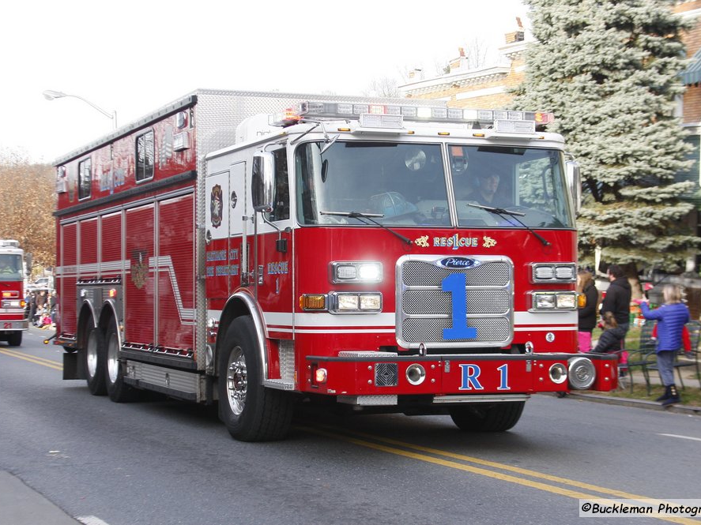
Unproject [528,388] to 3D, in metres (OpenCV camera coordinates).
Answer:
(1.57, 1.11, 8.52)

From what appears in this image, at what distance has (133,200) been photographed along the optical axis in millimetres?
13172

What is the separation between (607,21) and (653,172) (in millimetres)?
3898

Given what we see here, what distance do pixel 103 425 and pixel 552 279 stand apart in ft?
18.7

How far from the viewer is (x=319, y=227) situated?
8.42 m

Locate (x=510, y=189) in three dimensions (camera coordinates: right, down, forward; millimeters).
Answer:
(1497, -689, 9071)

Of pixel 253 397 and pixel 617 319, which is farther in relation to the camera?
pixel 617 319

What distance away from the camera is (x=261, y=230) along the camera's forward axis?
372 inches

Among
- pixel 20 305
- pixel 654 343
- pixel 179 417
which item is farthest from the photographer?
pixel 20 305

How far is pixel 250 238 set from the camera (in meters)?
9.70

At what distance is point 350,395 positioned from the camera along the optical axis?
824 centimetres

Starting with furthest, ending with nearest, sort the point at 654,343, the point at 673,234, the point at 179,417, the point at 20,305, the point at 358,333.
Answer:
the point at 20,305 > the point at 673,234 > the point at 654,343 > the point at 179,417 > the point at 358,333

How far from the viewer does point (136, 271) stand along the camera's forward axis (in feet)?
42.7

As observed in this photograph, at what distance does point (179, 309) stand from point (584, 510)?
6.18m

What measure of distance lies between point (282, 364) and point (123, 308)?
5198mm

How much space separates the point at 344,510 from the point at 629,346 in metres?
13.9

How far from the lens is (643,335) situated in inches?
626

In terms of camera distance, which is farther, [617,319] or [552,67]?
[552,67]

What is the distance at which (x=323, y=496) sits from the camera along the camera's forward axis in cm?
724

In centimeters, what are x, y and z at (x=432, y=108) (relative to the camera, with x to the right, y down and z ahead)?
(79, -148, 929)

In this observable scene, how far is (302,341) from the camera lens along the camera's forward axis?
27.9 feet

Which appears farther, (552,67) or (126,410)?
(552,67)

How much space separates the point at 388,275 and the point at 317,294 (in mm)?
642
